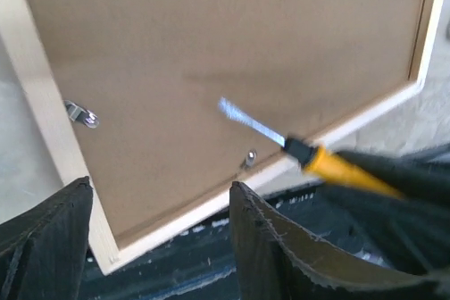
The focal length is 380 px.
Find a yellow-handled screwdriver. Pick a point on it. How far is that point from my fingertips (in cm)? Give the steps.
Where the fingertips would meet: at (161, 187), depth ≈ 14.8 cm
Yellow-handled screwdriver: at (321, 162), depth ≈ 20.7 cm
Forward = object depth - fingertip depth = 20.7 - 14.8 = 5.9 cm
Right of the fingertips ≈ 8.4 cm
Down from the fingertips ≈ -0.3 cm
Total distance = √(forward² + right² + down²) = √(5.9² + 8.4² + (-0.3)²) = 10.3 cm
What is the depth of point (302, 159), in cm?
21.0
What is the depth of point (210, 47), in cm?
22.6
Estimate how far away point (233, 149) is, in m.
0.276
